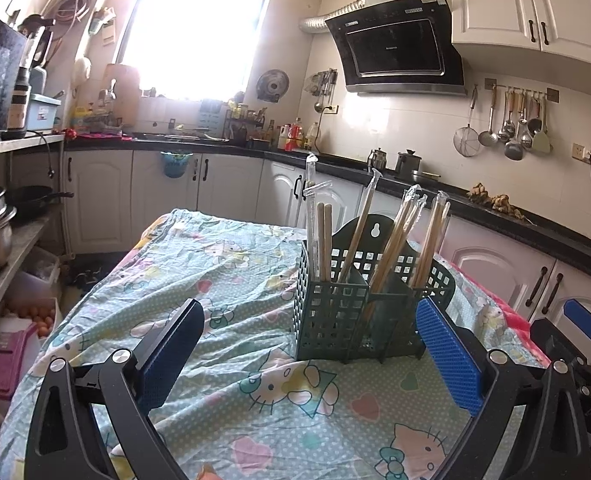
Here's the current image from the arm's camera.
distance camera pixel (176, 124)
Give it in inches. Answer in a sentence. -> The photo places pixel (176, 124) at a depth of 66.0 inches.
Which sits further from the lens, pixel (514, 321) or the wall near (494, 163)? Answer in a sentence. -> Of the wall near (494, 163) and pixel (514, 321), the more remote from the camera is the wall near (494, 163).
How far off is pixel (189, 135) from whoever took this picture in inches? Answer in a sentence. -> From the lens, pixel (189, 135) is about 61.6 inches away.
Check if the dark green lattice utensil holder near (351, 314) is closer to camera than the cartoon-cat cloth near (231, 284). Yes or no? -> Yes.
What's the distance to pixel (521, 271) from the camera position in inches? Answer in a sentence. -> The distance from the camera to pixel (521, 271) is 21.4 inches.
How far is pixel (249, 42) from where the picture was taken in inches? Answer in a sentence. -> Seen from the camera, pixel (249, 42) lies at a depth of 68.8 inches.
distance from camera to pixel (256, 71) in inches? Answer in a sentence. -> The camera is separated from pixel (256, 71) by 72.5 inches.
